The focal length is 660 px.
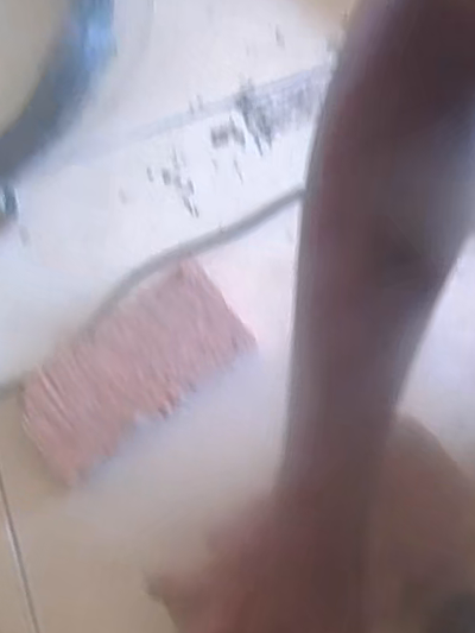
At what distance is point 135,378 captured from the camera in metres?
0.50

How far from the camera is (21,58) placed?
2.013ft

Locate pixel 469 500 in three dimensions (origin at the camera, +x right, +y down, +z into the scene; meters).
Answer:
(0.168, 0.134, 0.462)

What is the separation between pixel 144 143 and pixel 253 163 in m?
0.10

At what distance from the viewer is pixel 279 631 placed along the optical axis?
1.319 feet

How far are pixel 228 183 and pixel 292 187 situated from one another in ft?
0.18

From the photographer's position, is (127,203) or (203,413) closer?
(203,413)

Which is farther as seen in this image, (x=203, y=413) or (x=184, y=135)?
(x=184, y=135)

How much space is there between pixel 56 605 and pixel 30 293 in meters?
0.25

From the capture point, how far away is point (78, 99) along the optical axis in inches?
23.82

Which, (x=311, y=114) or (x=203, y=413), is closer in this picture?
(x=203, y=413)

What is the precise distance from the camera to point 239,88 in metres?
0.61

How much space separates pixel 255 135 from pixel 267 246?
10.8cm

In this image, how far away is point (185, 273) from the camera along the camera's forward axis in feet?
1.69

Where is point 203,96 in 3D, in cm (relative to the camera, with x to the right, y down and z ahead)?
(-2.9, -19.3, 60.9)

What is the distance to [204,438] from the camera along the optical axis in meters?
0.49

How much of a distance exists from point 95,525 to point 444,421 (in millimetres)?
286

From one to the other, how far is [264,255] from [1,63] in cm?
29.3

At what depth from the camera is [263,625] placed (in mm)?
400

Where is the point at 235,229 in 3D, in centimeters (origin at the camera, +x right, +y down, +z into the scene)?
(0.0, -7.0, 56.3)

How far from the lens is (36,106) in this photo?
1.978 feet
